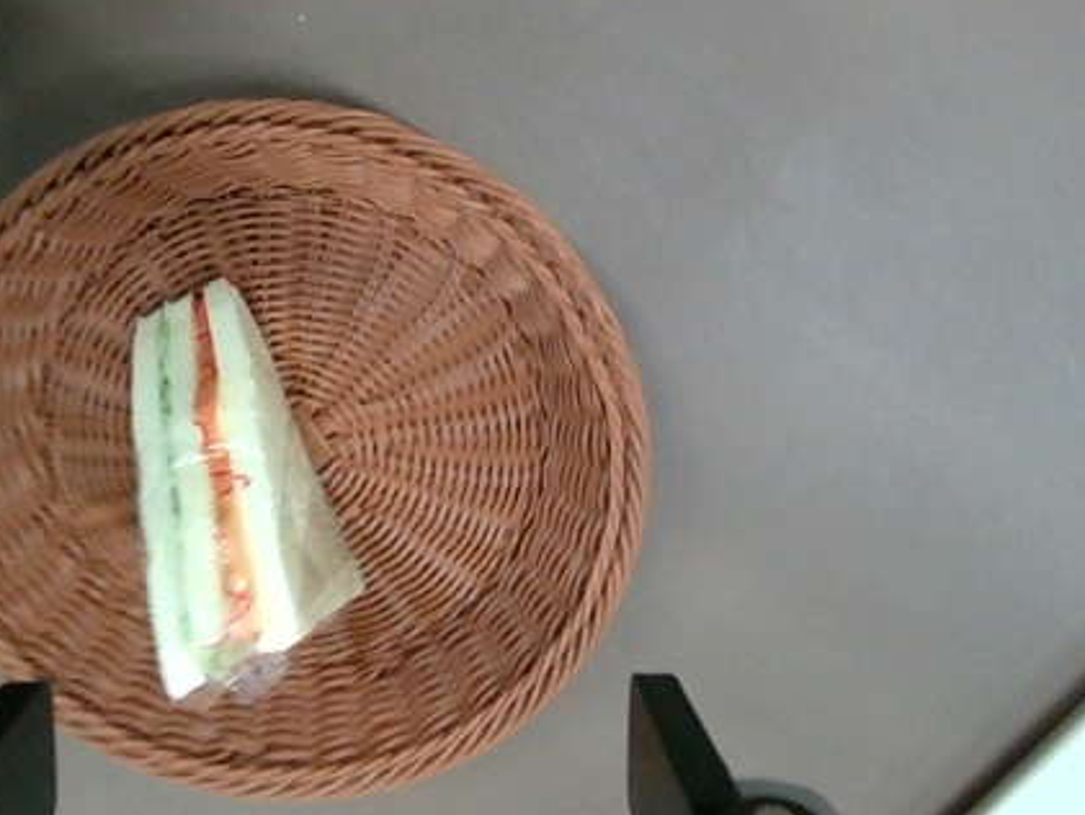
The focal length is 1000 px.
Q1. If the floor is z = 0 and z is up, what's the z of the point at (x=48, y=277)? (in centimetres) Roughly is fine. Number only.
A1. 3

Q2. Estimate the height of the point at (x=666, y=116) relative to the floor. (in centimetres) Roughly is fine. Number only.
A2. 0

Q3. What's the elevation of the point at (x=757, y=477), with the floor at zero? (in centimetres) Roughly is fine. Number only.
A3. 0

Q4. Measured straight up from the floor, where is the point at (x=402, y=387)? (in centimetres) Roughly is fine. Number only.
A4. 2

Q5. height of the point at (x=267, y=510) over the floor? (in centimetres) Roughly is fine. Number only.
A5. 10

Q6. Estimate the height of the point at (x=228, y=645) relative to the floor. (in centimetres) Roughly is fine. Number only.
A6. 12

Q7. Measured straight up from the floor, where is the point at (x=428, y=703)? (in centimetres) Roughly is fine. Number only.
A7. 4

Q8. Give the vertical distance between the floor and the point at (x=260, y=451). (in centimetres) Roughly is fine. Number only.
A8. 8

